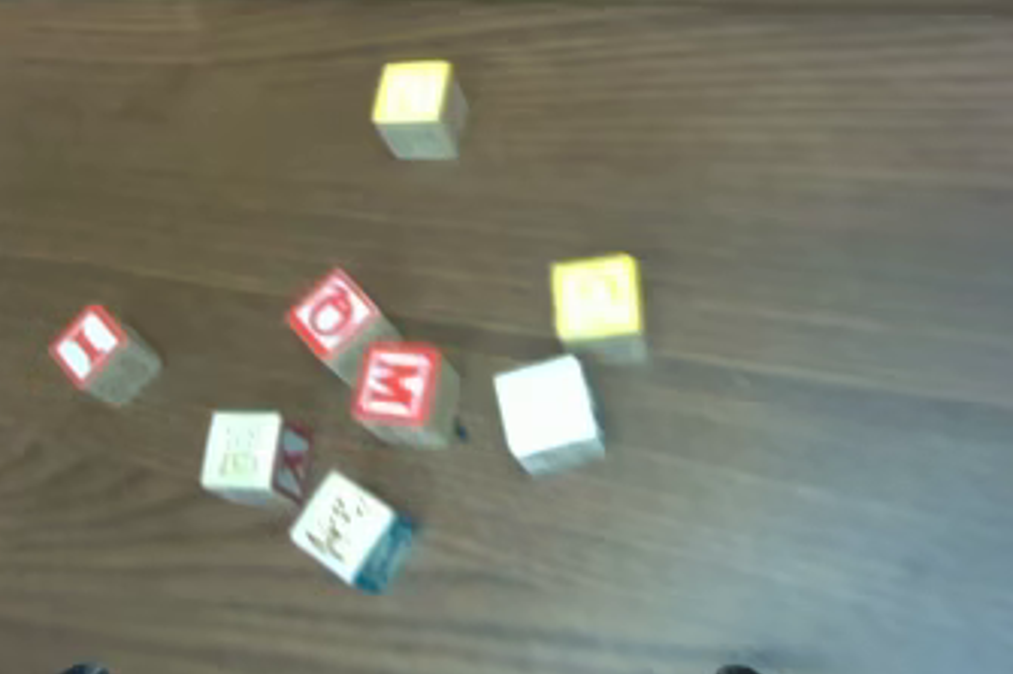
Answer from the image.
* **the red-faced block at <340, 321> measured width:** 29 mm.
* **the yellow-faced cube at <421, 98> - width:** 40 mm.
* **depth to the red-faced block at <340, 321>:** 383 mm.
